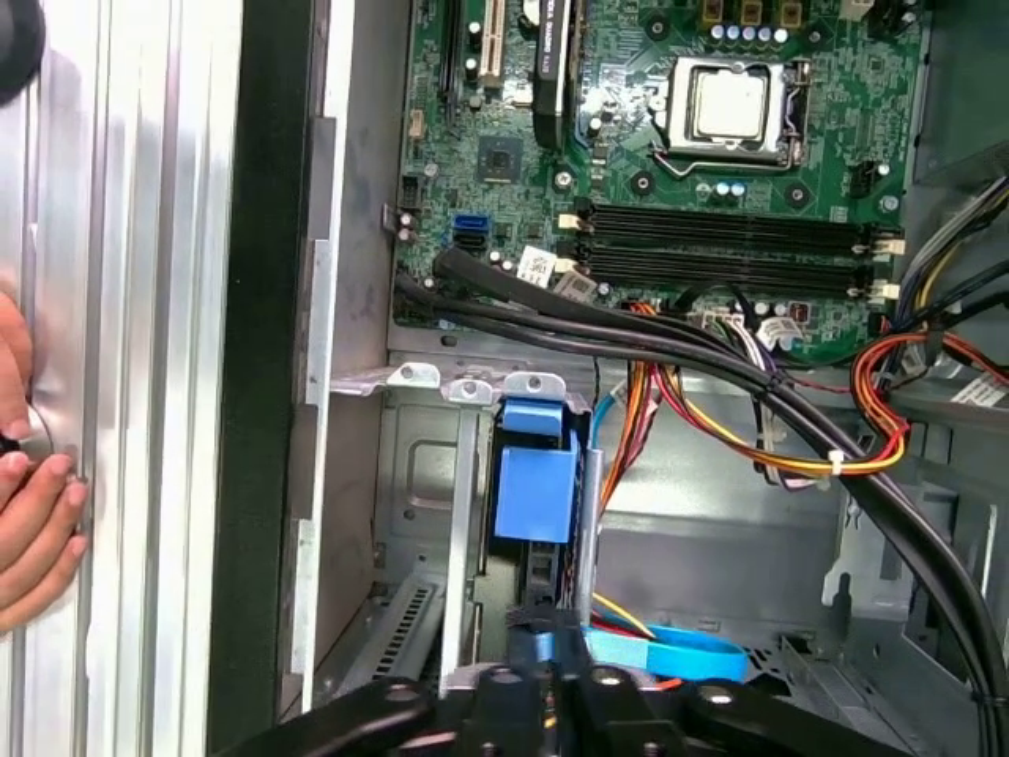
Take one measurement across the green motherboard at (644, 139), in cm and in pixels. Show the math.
Real span ≈ 24.7 cm
Opposite edges: (404, 139), (910, 139)
Span in the image = 910 − 404 = 506 px
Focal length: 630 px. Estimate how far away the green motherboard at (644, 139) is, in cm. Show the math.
Distance = focal length × real span ÷ span in the image = 630 × 24.7 ÷ 506 = 30.8 cm
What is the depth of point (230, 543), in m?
0.165
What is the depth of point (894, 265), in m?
0.288
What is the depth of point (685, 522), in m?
0.332
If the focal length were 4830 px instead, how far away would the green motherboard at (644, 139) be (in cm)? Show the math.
Distance = focal length × real span ÷ span in the image = 4830 × 24.7 ÷ 506 = 235.8 cm
